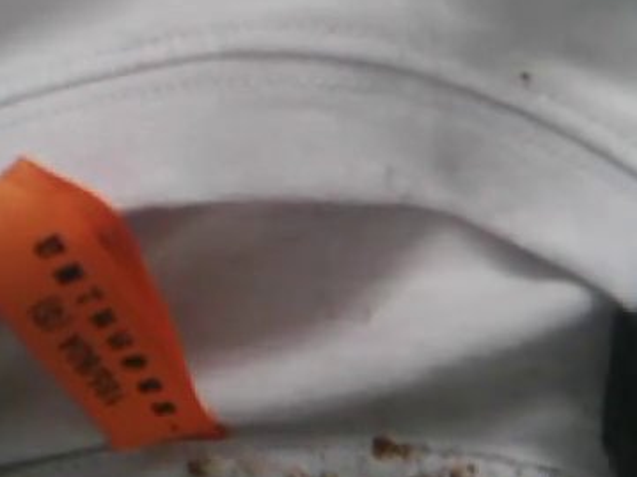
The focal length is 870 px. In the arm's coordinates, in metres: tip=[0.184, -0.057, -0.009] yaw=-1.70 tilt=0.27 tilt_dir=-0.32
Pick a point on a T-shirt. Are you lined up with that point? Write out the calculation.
T-shirt: pixel (547, 29)
Spot straight below the gripper: (263, 383)
Offset right in the image: about 0.035 m
Offset up in the image: about 0.048 m
Image right, in the arm's axes = (cos(yaw), sin(yaw)) = (cos(-1.70), sin(-1.70)) = (-0.129, -0.992)
Image up, in the arm's axes = (-sin(yaw), cos(yaw)) = (0.992, -0.129)
Move = offset right * image right + offset up * image up = 0.035 * (-0.129, -0.992) + 0.048 * (0.992, -0.129) = (0.043, -0.041) m
Goal = tip + move = (0.184, -0.057) + (0.043, -0.041) = (0.227, -0.098) m
Length of the move = sqrt(0.043^2 + (-0.041)^2) = 0.059 m
Lined up (within 0.02 m)? 0.059 >= 0.02, so no
